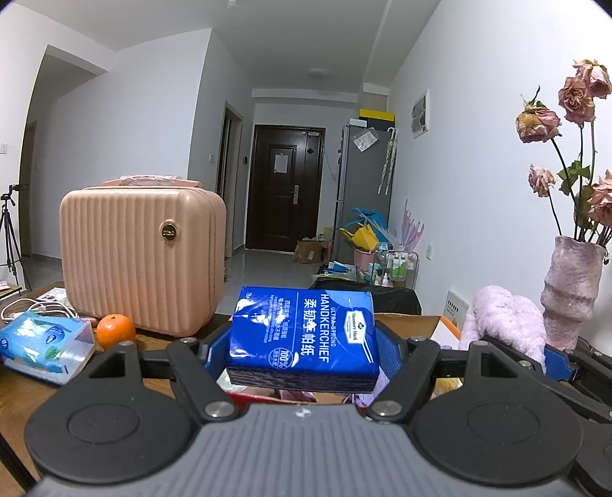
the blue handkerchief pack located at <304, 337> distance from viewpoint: 12.8 centimetres
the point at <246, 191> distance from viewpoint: 454.4 centimetres
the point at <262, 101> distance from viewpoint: 424.6 centimetres
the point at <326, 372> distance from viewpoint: 11.7 centimetres
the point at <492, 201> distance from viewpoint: 102.4 centimetres
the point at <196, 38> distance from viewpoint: 213.8 centimetres
